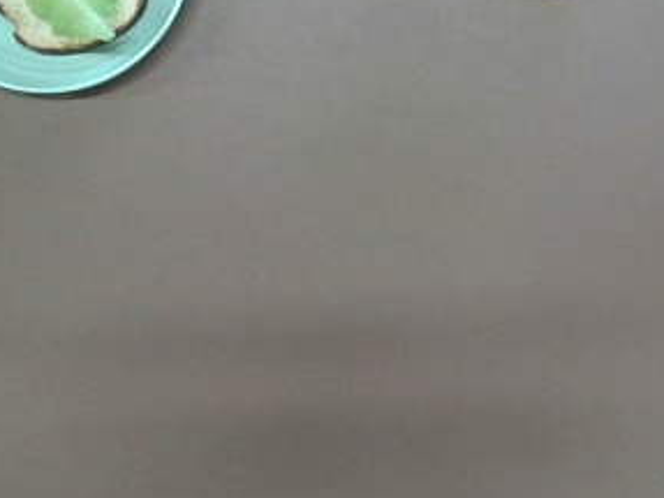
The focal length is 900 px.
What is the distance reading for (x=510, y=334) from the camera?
63.1 cm

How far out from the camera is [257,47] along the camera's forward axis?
0.612 m

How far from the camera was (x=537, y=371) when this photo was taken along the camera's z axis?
2.078 feet

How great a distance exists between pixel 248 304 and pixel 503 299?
179 mm

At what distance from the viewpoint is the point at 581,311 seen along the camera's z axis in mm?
625

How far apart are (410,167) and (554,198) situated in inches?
4.02

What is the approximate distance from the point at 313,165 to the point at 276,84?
6.1 cm

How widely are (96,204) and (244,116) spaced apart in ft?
0.393

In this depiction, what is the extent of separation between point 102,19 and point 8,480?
0.335 meters

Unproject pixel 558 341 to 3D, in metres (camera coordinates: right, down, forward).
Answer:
(0.161, 0.065, 0.629)

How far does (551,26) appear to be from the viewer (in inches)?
23.54

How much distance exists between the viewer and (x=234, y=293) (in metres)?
0.637

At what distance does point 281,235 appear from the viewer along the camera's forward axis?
2.065 ft

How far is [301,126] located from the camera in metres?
0.618

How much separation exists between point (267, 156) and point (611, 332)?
0.272 metres

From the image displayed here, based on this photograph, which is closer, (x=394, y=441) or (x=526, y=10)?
(x=526, y=10)

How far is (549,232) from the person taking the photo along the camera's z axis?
61.9 cm

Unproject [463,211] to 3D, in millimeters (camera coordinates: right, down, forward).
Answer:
(92, -26, 620)

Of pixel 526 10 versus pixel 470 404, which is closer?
pixel 526 10

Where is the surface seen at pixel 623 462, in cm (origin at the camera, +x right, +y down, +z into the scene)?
(21.1, 15.3, 64.0)

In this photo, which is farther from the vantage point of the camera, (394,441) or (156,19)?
(394,441)
